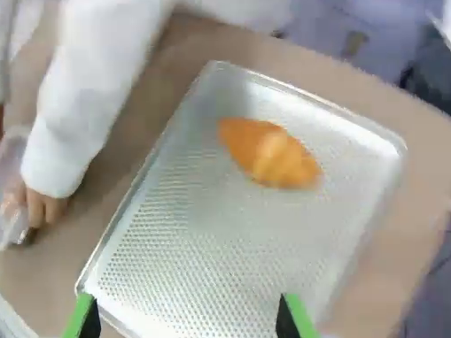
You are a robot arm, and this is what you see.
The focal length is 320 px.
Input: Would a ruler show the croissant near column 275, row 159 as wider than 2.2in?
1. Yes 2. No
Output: 1. Yes
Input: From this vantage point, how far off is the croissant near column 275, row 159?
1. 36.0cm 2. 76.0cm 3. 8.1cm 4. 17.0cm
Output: 1. 36.0cm
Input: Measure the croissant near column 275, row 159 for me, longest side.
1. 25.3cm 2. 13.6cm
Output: 2. 13.6cm
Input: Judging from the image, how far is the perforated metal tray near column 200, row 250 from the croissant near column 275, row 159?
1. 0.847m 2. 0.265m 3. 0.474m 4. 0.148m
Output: 4. 0.148m
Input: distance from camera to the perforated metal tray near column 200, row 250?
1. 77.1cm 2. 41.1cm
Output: 2. 41.1cm
